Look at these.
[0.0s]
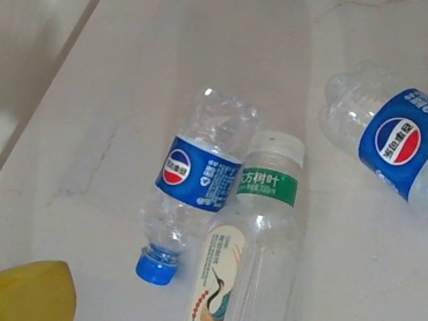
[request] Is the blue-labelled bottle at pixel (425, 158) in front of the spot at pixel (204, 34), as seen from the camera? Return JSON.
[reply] {"answer": true}
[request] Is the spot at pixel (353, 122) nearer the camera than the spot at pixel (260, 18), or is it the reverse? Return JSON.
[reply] {"answer": "spot at pixel (353, 122)"}
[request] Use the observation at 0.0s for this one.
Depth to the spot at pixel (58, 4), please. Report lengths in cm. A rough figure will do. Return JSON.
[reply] {"answer_cm": 69}
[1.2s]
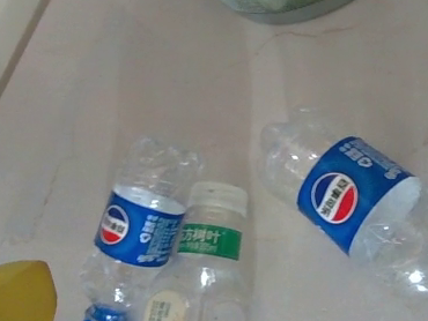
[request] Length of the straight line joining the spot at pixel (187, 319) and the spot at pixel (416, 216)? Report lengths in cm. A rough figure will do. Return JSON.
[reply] {"answer_cm": 14}
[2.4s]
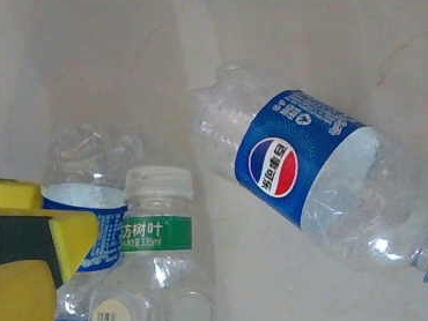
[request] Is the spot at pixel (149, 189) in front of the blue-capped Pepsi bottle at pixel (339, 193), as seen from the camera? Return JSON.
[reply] {"answer": false}
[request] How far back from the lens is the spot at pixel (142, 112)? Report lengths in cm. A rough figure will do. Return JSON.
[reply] {"answer_cm": 34}
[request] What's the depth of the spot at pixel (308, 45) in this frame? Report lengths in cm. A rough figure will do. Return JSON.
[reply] {"answer_cm": 26}
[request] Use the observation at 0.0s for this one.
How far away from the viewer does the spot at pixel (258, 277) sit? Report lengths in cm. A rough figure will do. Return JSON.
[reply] {"answer_cm": 27}
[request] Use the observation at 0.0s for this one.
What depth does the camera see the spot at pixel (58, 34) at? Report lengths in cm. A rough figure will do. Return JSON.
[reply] {"answer_cm": 70}
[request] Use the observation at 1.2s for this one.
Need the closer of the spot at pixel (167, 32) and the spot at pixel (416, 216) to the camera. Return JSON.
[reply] {"answer": "spot at pixel (416, 216)"}
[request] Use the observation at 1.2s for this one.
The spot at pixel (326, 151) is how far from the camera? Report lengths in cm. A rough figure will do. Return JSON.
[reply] {"answer_cm": 24}
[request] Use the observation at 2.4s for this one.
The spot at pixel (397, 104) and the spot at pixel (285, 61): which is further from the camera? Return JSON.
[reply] {"answer": "spot at pixel (285, 61)"}
